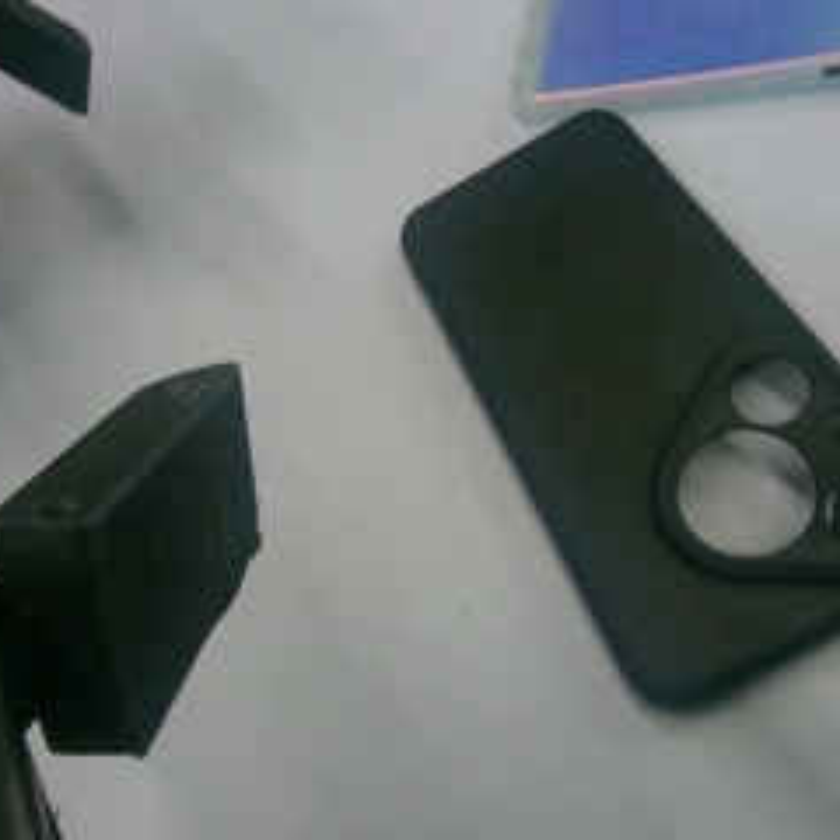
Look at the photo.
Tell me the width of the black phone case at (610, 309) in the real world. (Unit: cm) approximately 7.4 cm
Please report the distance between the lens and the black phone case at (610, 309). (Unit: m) approximately 0.196 m
